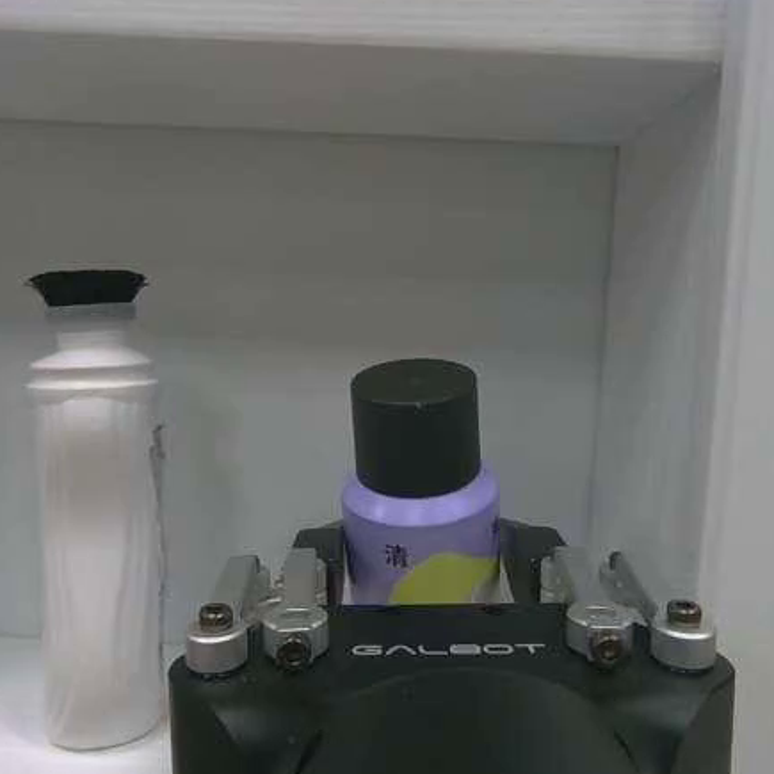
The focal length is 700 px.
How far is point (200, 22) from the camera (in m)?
0.173
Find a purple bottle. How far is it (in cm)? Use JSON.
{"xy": [419, 497], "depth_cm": 18.9}
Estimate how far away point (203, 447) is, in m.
0.265
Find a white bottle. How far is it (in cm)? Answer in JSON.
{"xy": [91, 390], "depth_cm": 19.2}
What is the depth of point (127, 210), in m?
0.256
